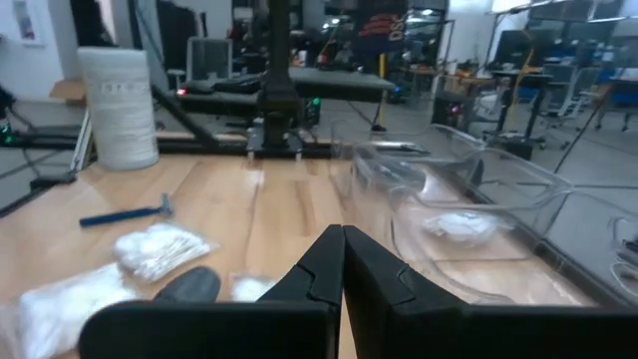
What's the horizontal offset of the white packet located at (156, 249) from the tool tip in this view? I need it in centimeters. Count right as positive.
-18.8
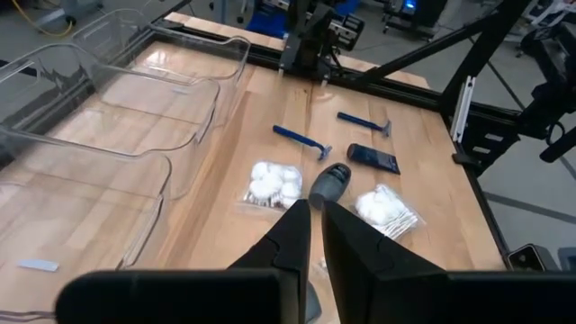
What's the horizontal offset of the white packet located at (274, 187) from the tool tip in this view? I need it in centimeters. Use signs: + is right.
-3.3
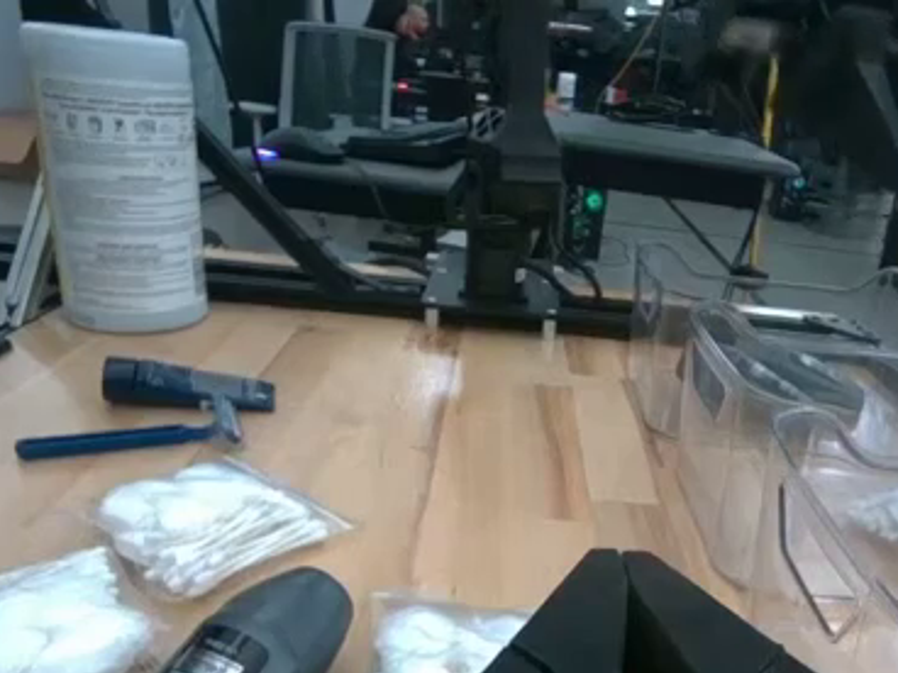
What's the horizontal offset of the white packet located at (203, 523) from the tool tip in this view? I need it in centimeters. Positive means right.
-17.3
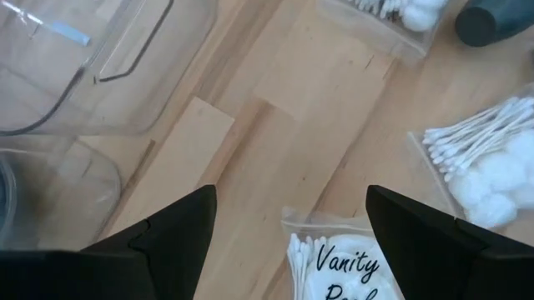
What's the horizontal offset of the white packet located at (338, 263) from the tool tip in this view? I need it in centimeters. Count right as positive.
+3.9
